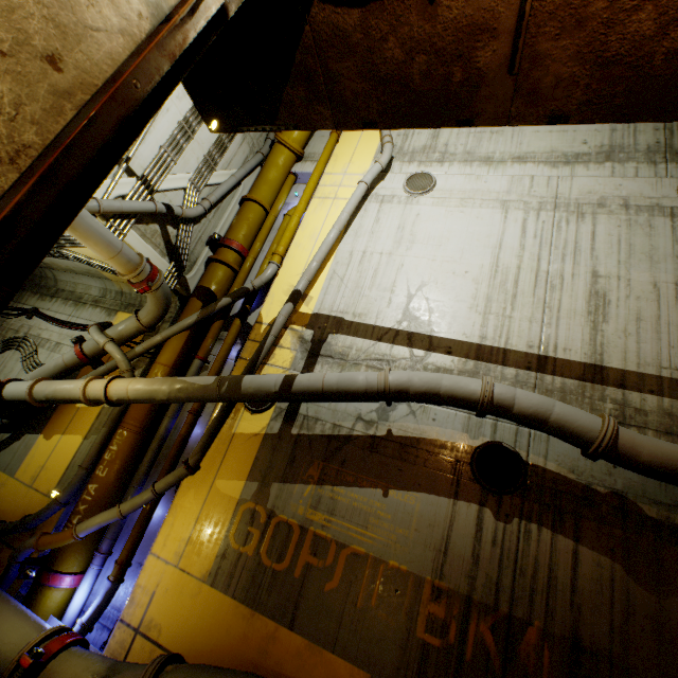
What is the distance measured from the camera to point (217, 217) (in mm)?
9484

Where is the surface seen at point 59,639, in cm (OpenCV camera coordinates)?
(-416, 448, 505)

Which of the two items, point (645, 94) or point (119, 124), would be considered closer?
point (119, 124)

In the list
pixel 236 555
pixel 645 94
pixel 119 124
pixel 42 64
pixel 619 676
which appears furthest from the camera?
pixel 236 555

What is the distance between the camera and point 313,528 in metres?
5.85

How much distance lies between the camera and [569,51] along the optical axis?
116 inches

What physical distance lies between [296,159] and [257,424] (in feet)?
25.6

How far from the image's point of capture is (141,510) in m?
7.20

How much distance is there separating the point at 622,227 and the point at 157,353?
10641mm

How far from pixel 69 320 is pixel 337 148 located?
9.29 metres

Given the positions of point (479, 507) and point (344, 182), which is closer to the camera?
point (479, 507)

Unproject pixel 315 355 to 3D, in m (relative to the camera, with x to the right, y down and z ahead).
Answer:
(-0.51, 0.35, 7.31)

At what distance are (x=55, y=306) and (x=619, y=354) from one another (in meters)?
14.1

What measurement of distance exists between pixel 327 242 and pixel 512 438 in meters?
5.53

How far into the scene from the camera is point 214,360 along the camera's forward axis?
313 inches

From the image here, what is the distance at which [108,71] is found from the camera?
112cm

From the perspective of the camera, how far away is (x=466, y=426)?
5.97 m

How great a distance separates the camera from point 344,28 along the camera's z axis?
10.8ft

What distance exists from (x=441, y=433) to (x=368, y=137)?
8765mm

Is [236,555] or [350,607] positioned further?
[236,555]

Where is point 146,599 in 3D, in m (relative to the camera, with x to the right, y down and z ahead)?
(-3.40, 4.59, 5.99)

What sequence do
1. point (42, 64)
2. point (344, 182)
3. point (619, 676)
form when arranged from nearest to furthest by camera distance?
point (42, 64) → point (619, 676) → point (344, 182)

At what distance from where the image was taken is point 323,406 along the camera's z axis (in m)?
6.77
